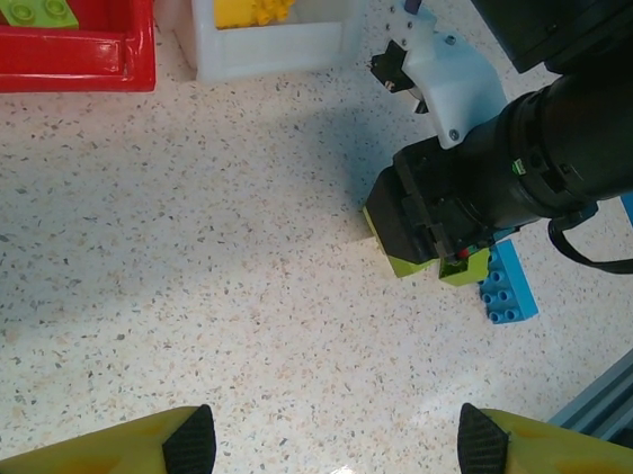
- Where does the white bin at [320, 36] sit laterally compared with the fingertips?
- Left by 0.5 in.
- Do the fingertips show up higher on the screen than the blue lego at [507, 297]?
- No.
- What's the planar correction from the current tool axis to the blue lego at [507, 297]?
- Right by 5.2 in, then down by 4.0 in.
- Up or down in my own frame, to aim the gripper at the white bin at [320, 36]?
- Up.
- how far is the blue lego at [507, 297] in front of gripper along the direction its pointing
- ~9.0 in.
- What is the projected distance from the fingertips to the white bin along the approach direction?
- ~10.2 in.
